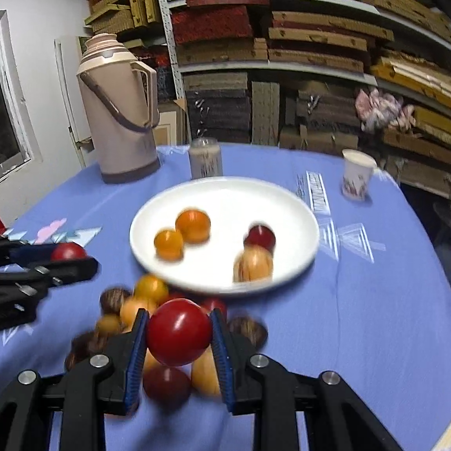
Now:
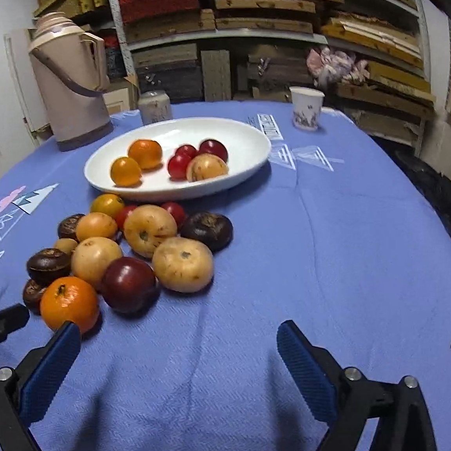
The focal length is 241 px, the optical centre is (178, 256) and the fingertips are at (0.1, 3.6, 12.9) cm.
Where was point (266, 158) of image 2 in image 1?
[313, 252]
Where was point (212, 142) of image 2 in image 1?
[261, 228]
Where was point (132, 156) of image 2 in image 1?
[179, 229]
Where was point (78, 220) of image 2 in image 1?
[122, 299]
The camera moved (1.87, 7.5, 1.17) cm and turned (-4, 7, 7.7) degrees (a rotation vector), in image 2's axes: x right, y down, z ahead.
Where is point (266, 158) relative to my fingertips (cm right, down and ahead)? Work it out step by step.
Same point in image 1: (313, 252)
Lens distortion: too large to triangulate
Depth ≈ 24.2 cm
Right of the camera ≈ 10.0 cm
Down from the camera ≈ -11.1 cm
From the fingertips = (right, down, depth) - fingertips = (10.0, -11.1, 24.2) - (0.1, 3.6, 12.9) = (9.9, -14.7, 11.3) cm
If I closed now, would that point be between the fingertips? no
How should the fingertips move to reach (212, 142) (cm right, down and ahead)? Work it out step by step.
Same point in image 1: (261, 228)
Lens distortion: too large to triangulate
Depth ≈ 26.6 cm
Right of the camera ≈ 4.1 cm
Down from the camera ≈ -13.8 cm
From the fingertips = (right, down, depth) - fingertips = (4.1, -13.8, 26.6) - (0.1, 3.6, 12.9) = (4.0, -17.4, 13.7) cm
If I closed now, would that point be between the fingertips? no
